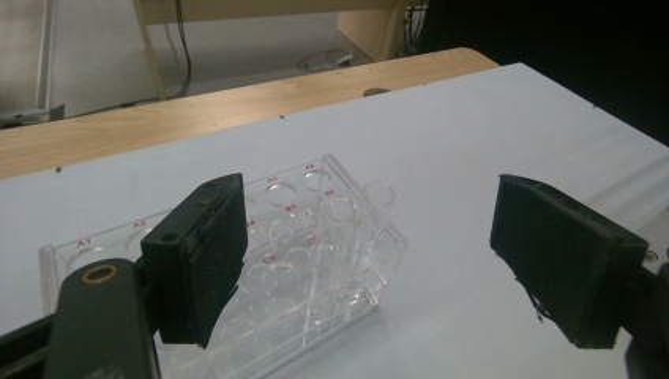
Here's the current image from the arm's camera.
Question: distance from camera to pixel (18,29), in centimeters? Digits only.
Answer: 183.2

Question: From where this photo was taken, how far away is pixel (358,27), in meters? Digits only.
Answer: 2.029

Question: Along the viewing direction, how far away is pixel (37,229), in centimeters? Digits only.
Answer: 24.1

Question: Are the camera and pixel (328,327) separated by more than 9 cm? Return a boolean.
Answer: True

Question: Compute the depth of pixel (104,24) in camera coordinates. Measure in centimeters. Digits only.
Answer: 199.0

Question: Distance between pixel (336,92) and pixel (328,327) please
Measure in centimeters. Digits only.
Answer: 31.7

